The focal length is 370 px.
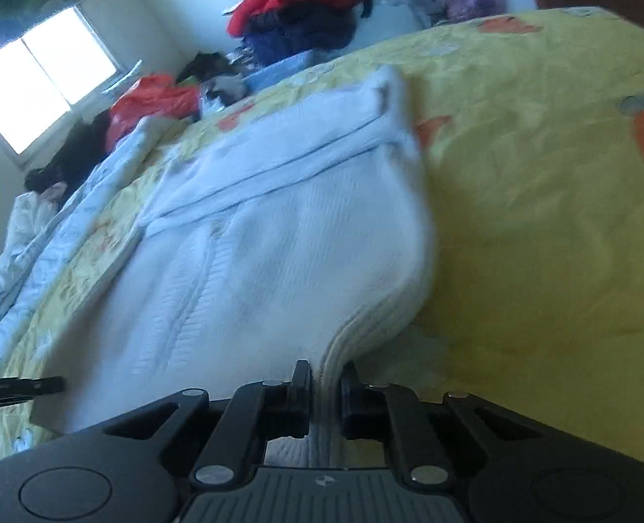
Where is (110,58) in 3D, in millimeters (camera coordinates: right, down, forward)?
(-1581, -1561, 2133)

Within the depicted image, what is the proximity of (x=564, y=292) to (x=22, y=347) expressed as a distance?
2.721ft

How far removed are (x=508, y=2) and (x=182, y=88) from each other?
1.879 meters

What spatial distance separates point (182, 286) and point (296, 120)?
0.912 ft

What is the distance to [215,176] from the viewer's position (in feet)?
1.592

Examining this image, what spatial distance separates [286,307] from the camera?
0.265m

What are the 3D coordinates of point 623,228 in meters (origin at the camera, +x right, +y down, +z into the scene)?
(0.192, -0.025, 0.176)

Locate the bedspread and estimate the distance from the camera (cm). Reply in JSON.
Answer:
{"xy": [549, 200], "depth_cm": 21.9}

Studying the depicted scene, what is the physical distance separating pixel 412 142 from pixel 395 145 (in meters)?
0.019

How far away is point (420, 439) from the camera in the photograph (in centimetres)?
6.6

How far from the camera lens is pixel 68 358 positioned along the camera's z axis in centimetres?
36.7

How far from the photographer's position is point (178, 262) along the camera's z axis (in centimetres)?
39.4

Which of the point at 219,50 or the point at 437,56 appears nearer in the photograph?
the point at 437,56

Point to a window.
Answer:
(39, 77)

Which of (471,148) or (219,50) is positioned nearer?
(471,148)

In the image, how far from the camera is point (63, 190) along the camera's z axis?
102.9 cm

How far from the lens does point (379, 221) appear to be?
0.279 metres

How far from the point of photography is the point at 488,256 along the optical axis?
21.6cm

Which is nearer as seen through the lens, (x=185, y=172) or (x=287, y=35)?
(x=185, y=172)
